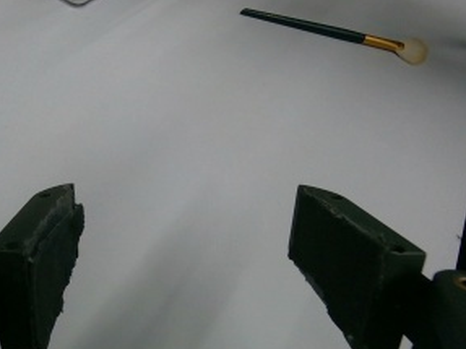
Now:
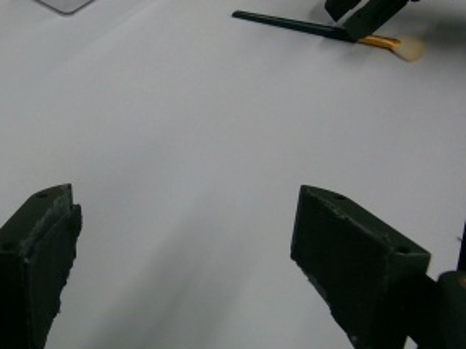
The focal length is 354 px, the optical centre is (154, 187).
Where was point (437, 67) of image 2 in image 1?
[440, 71]
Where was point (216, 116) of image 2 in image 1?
[222, 110]
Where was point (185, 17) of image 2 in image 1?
[193, 13]
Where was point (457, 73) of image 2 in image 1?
[459, 78]
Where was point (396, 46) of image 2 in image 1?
[400, 48]
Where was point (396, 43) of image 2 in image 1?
[400, 45]
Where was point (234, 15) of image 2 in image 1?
[242, 13]
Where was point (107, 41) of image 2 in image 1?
[116, 33]
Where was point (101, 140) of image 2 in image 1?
[108, 130]
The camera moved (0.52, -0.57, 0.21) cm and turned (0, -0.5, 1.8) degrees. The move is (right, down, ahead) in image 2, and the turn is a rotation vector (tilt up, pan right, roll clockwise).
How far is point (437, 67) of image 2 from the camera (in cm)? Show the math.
Same point in image 1: (440, 71)
Lens distortion: small
With the camera's turn undone = (440, 71) rotated by (0, 0.5, -1.8) degrees = (441, 61)
Shift in y = 61 - 67 = -6 px, too small to triangulate
Estimated depth: about 29.4 cm
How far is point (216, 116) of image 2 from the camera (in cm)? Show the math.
Same point in image 1: (222, 110)
Lens distortion: small
With the camera's turn undone = (222, 110) rotated by (0, 0.5, -1.8) degrees = (223, 108)
Shift in y = 108 - 116 = -8 px, too small to triangulate
Estimated depth: about 24.2 cm
